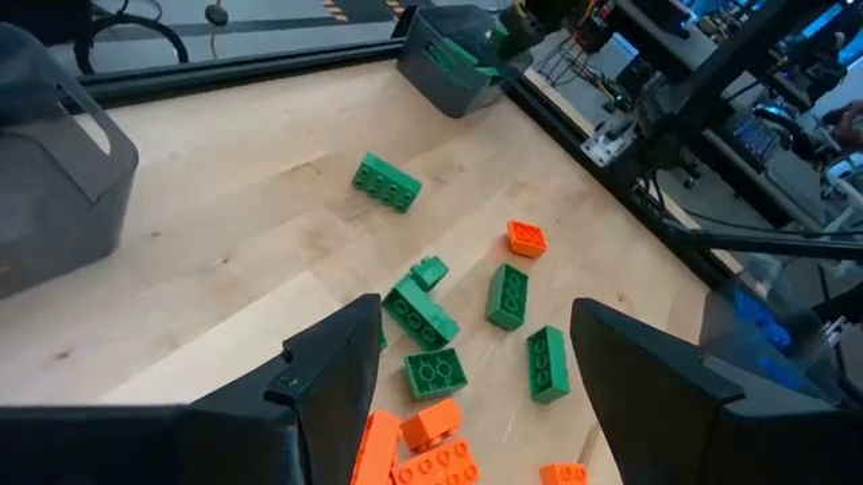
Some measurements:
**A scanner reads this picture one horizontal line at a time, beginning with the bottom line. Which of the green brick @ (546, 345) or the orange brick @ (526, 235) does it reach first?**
the green brick

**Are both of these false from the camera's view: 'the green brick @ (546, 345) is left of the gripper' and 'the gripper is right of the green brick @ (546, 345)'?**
yes

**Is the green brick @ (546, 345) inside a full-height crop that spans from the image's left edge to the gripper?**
no

